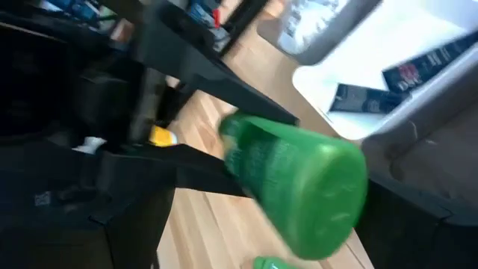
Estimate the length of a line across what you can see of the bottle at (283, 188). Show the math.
Actual span ~ 5.6 cm
Endpoints: (231, 173), (361, 210)
Apparent span = sqrt((361 - 231)**2 + (210 - 173)**2) = 135 px
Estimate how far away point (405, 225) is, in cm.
6.9
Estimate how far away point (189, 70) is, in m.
0.11
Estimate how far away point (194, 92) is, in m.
0.65
